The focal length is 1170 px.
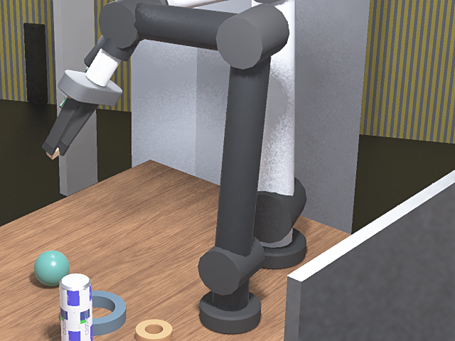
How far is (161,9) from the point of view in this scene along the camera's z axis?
200.2cm

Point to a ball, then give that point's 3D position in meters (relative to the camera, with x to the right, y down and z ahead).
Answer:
(51, 268), at (-0.324, 0.180, 2.146)

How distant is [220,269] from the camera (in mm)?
2008

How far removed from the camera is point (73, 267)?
2251 millimetres

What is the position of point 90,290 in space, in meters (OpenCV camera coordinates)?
(-0.228, 0.200, 1.943)

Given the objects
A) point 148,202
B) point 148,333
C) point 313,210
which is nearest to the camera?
point 148,333

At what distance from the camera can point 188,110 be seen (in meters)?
3.089

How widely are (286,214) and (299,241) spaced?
0.107 m

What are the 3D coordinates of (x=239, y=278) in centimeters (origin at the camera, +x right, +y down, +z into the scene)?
(2.1, 18.5, 199.5)

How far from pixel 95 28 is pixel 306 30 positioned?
1.952 meters

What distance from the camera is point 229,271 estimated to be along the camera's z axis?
6.560 ft

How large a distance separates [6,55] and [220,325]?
3476mm

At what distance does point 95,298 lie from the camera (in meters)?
2.112

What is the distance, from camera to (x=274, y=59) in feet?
6.942

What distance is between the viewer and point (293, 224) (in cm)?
224.4

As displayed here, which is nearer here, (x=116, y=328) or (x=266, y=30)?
(x=266, y=30)

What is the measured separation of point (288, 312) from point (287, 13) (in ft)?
2.806
